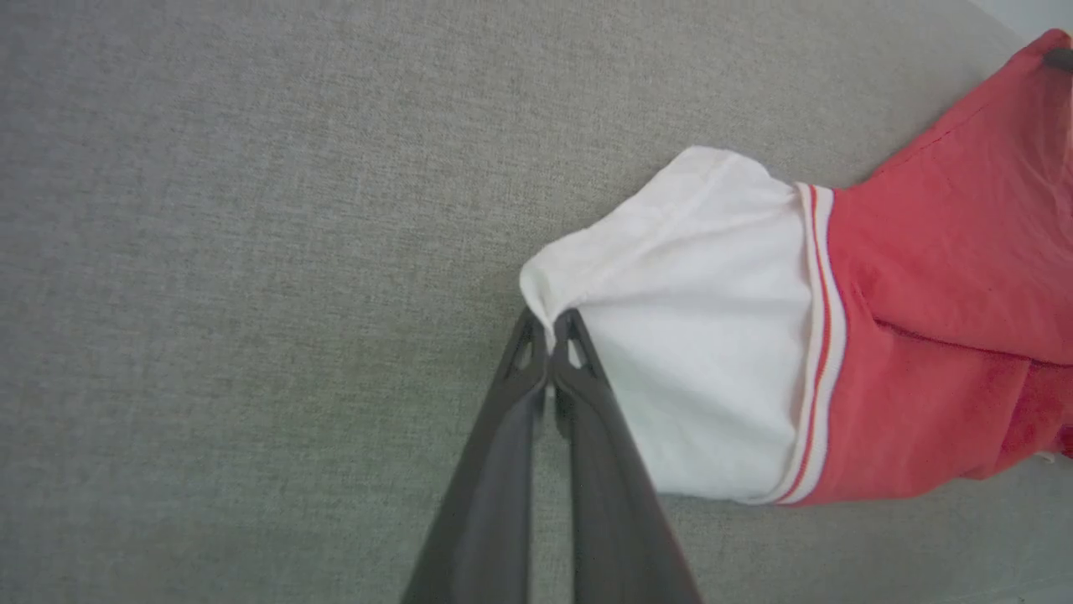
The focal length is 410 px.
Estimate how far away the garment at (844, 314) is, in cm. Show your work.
Actual span: about 13.4 cm
Edge pixels: (802, 184), (903, 496)
Apparent span = sqrt((903 - 802)^2 + (496 - 184)^2) = 328 px
Depth = focal length * actual span / apparent span = 410 * 13.4 / 328 = 16.8 cm
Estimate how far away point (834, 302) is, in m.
0.157
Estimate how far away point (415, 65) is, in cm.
14.7
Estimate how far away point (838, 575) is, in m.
0.159
